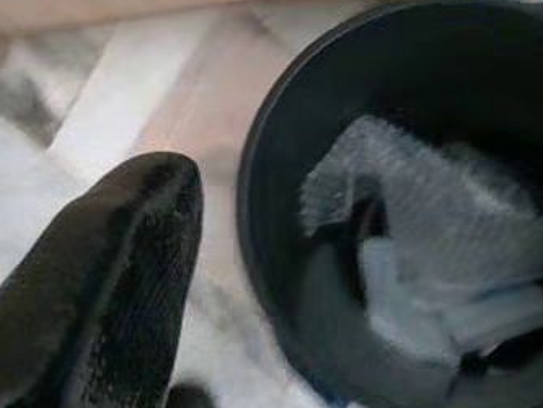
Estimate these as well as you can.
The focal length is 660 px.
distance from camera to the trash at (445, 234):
57.2 cm
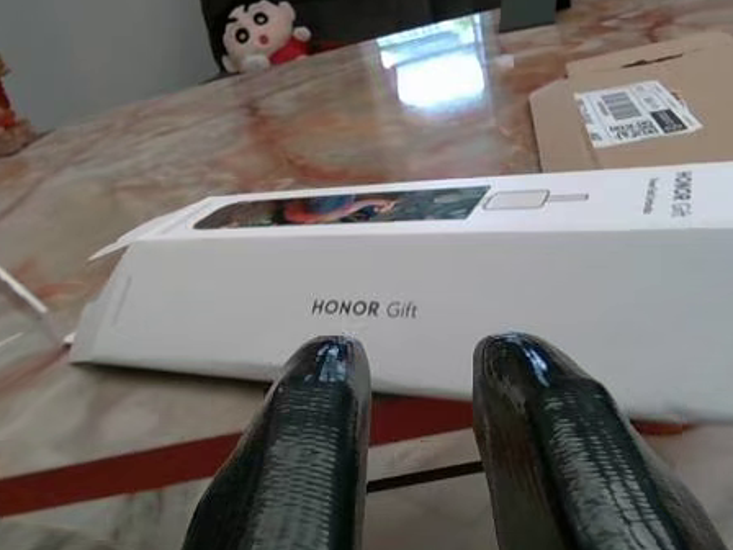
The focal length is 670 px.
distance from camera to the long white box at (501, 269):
20.2 cm
